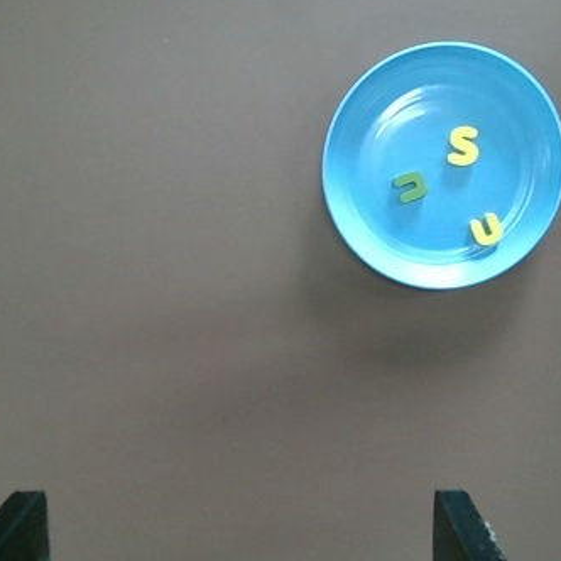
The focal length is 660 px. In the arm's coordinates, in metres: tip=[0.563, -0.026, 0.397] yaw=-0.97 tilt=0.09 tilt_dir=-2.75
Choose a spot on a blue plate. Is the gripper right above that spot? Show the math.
Blue plate: at (445, 105)
Where the gripper would land: (280, 247)
Error right in the picture ≈ 0.138 m
Error up in the picture ≈ 0.114 m
Picture right, in the arm's axes = (cos(yaw), sin(yaw)) = (cos(-0.97), sin(-0.97)) = (0.565, -0.825)
Picture up, in the arm's axes = (-sin(yaw), cos(yaw)) = (0.825, 0.565)
Move = error right × picture right + error up × picture up = 0.138 × (0.565, -0.825) + 0.114 × (0.825, 0.565) = (0.172, -0.049) m
New position = tip + move = (0.563, -0.026) + (0.172, -0.049) = (0.735, -0.075) m
Distance to move = √(0.172² + (-0.049)²) = 0.179 m
Lined up (within 0.02 m)? 0.179 ≥ 0.02, so no
